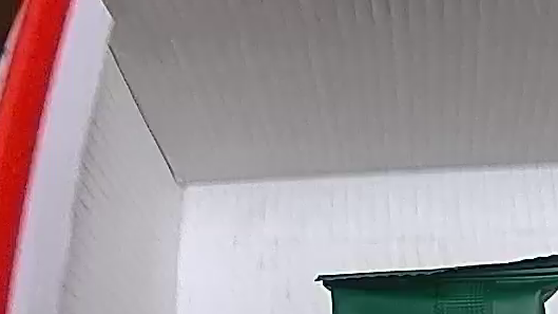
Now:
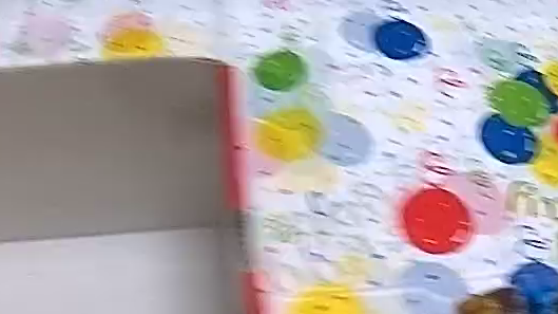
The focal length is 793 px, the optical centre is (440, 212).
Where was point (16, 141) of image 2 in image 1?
out of view
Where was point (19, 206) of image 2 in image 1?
out of view
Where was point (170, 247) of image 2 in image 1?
out of view
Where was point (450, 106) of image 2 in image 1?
out of view
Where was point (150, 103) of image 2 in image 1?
out of view
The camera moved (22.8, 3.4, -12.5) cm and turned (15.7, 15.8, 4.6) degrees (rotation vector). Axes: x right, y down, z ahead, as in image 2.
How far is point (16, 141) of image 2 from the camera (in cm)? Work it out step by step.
In image 1: out of view, so can't triangulate
Depth ≈ 33.6 cm
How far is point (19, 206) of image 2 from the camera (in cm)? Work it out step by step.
In image 1: out of view, so can't triangulate
Depth ≈ 36.1 cm
